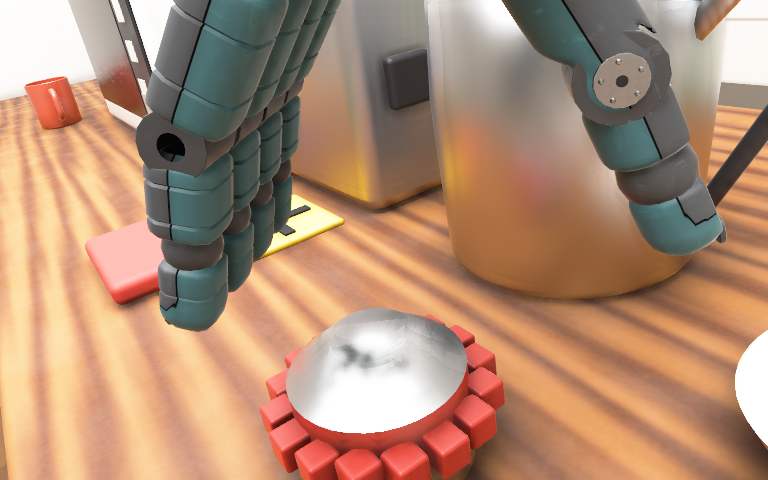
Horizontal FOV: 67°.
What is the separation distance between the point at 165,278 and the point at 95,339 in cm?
28.6

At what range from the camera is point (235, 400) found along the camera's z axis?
362 mm

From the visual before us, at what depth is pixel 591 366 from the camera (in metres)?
0.34

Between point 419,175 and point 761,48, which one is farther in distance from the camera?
point 761,48

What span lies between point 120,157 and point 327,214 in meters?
0.53

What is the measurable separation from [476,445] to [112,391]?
25.9 cm

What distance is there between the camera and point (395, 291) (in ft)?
1.47

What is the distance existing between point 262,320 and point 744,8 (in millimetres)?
708

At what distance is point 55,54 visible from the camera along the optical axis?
5.983ft

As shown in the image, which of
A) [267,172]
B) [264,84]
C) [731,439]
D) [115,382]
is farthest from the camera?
[115,382]

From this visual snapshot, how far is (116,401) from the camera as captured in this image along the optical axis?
379 mm

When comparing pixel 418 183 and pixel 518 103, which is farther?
pixel 418 183

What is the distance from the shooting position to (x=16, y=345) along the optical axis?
46.1cm

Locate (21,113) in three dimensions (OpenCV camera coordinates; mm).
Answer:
(-941, -328, 1497)

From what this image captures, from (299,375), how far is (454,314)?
160mm

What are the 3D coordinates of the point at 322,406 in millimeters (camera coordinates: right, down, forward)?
(-27, 74, 258)

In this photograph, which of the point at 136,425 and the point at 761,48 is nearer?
the point at 136,425

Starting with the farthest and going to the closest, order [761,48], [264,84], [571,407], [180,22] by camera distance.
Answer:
1. [761,48]
2. [571,407]
3. [264,84]
4. [180,22]

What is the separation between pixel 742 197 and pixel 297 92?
0.42 meters

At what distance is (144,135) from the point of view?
7.32 inches

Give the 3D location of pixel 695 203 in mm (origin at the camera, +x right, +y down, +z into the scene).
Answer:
(113, -13, 210)

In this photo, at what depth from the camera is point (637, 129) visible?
7.80 inches

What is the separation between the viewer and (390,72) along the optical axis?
0.53m
